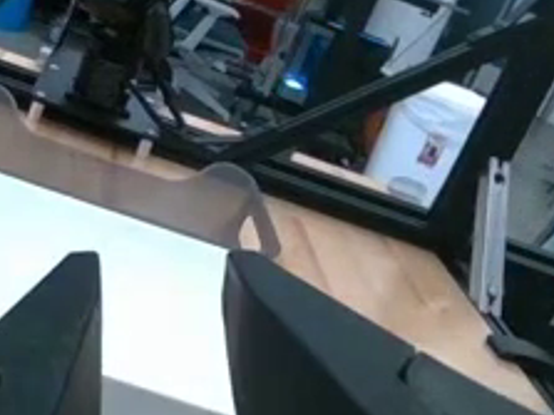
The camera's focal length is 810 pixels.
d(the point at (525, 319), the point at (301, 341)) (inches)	32
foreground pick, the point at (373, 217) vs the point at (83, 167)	point at (83, 167)
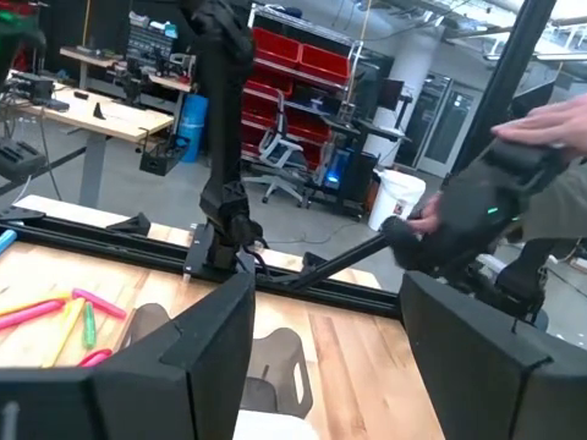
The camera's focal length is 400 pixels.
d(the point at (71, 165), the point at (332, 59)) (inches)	103
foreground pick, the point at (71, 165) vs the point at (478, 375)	point at (478, 375)
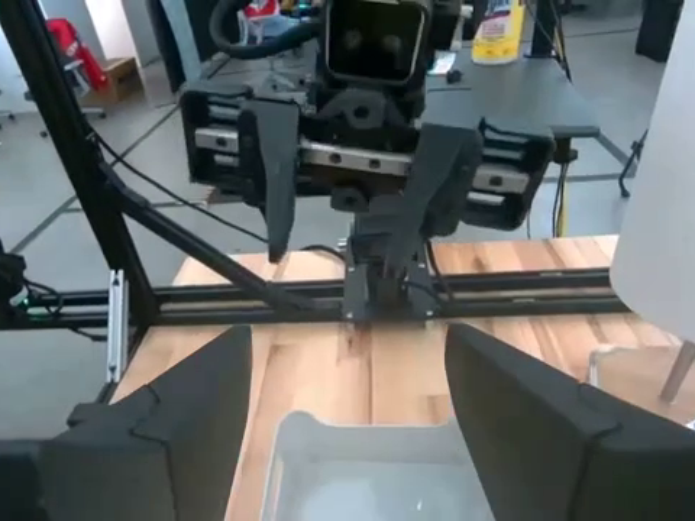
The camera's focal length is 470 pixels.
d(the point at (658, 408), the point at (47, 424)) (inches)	72
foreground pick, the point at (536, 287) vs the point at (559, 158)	point at (536, 287)
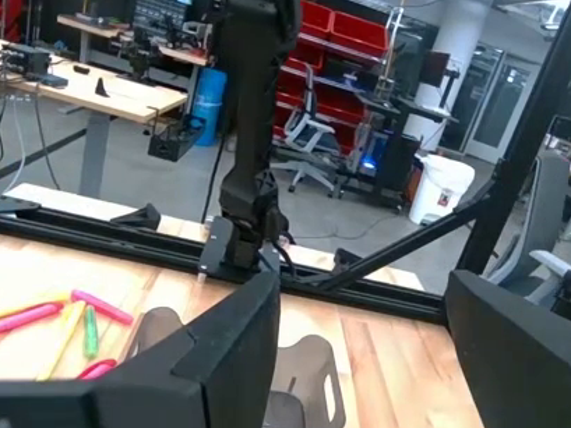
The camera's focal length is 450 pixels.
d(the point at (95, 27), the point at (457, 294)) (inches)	169
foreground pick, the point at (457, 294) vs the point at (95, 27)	point at (457, 294)
